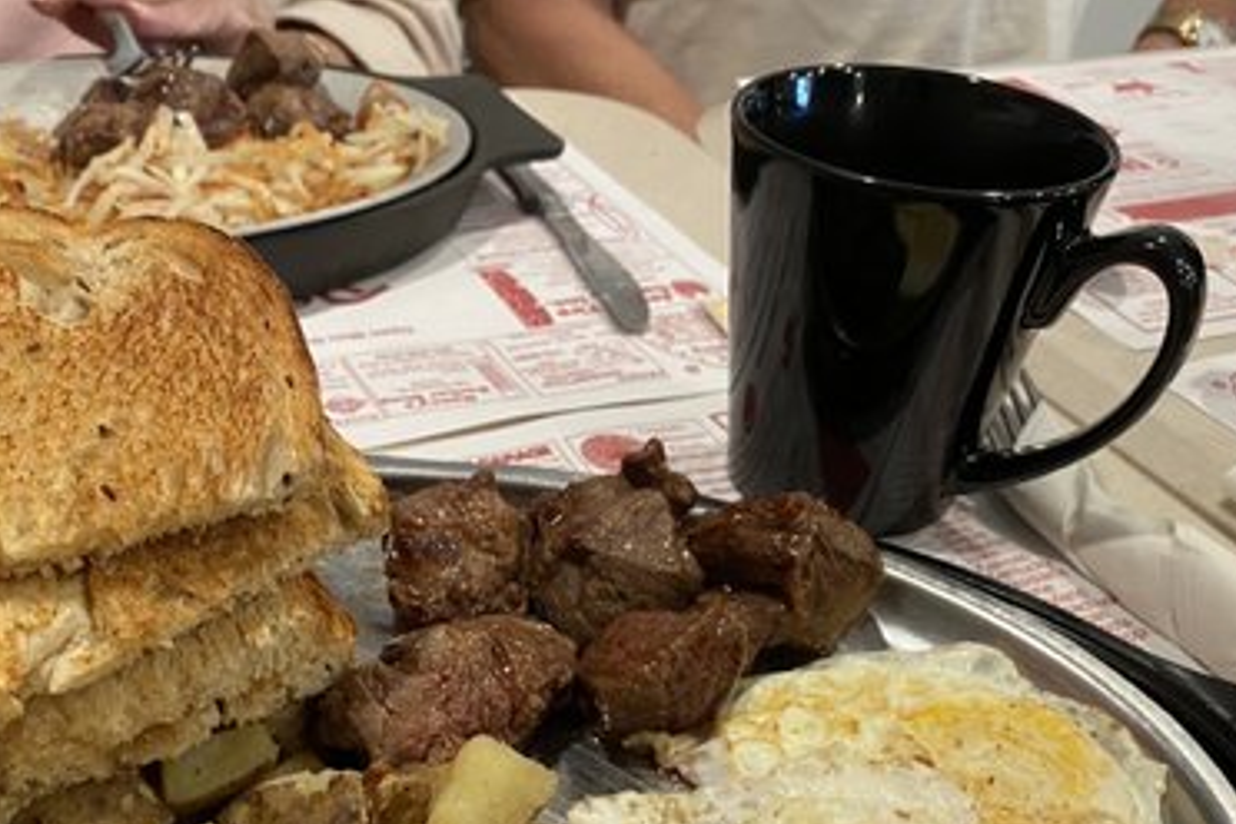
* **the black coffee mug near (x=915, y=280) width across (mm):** 110
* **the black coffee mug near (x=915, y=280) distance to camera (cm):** 53
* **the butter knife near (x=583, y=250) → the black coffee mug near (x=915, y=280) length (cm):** 23
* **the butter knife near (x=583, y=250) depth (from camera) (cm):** 75
